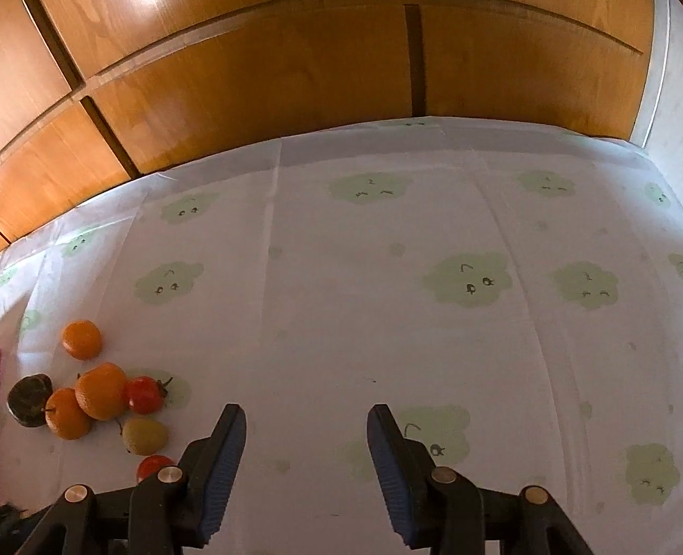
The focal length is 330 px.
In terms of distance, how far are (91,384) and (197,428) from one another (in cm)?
7.9

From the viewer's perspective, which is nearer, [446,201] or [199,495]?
[199,495]

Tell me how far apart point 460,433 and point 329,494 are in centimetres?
7.7

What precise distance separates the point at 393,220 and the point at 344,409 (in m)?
0.147

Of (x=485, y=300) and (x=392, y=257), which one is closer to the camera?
(x=485, y=300)

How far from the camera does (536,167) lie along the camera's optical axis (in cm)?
28.2

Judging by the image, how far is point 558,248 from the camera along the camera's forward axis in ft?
0.724

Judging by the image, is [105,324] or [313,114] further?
[313,114]

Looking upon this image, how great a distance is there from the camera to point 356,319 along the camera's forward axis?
0.203 m

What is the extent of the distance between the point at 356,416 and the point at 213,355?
100 mm

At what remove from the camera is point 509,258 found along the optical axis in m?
0.219

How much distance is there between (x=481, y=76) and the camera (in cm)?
30.6

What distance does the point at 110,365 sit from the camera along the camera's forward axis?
0.558 feet

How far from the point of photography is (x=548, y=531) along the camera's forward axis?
47 mm

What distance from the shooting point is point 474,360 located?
17.8 cm

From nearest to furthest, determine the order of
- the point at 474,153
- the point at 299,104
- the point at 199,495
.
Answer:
the point at 199,495 < the point at 474,153 < the point at 299,104

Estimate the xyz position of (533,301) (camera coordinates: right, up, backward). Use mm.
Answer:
(132, -12, -196)

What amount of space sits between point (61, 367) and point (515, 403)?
0.349 m

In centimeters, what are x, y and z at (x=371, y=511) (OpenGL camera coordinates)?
(1.8, -11.6, -13.3)

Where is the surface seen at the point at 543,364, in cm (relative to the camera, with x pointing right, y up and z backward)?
(12.7, -4.8, -17.0)

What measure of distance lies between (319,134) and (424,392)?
0.287 meters

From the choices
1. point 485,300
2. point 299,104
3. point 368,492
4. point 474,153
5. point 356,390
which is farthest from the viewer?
point 299,104

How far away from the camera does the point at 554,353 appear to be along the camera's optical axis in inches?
6.81
